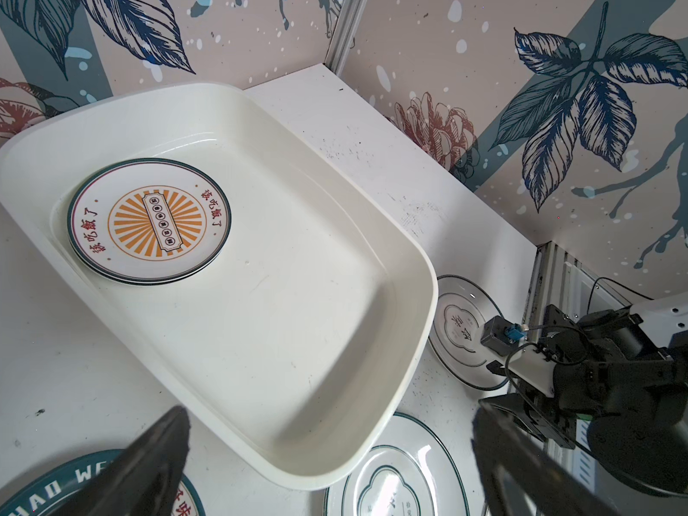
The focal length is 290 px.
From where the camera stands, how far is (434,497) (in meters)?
0.363

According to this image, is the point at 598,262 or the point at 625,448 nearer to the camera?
the point at 625,448

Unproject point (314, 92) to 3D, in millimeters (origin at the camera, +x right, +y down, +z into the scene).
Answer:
(-71, -369, 681)

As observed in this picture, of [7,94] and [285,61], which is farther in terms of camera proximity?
[285,61]

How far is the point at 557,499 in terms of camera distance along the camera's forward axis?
6.5 centimetres

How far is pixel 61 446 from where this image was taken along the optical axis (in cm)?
25.4

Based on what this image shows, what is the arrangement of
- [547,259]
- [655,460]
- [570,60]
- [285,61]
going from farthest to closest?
1. [547,259]
2. [285,61]
3. [570,60]
4. [655,460]

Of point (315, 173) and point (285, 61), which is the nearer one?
point (315, 173)

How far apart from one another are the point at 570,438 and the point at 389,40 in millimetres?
782

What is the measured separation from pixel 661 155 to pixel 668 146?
17 mm

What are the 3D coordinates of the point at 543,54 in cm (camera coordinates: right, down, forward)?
(38.1, -36.6, 56.8)

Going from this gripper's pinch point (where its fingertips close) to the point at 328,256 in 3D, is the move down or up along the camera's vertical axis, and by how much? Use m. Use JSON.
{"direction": "up", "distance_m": 0.052}

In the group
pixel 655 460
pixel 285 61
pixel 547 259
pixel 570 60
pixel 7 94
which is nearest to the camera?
pixel 655 460

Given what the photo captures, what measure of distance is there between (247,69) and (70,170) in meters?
0.388

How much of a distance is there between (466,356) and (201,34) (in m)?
0.651

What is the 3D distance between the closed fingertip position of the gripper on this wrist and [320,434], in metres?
0.276

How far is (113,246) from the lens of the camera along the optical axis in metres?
0.327

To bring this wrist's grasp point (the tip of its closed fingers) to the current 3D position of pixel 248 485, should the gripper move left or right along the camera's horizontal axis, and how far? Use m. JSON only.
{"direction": "left", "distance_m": 0.093}

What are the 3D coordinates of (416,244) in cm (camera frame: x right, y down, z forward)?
(10.3, -1.9, 42.5)

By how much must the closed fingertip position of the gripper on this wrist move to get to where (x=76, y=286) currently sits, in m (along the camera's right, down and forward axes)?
(-0.222, -0.027, 0.140)

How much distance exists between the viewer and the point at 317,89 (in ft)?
2.265

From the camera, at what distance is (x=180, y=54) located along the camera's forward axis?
44.7 centimetres

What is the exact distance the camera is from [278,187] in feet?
1.599

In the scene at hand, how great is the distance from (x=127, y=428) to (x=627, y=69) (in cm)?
87.7

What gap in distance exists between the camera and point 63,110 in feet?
1.182

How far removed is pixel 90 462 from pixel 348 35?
88.6 cm

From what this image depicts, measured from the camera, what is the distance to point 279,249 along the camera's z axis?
17.10 inches
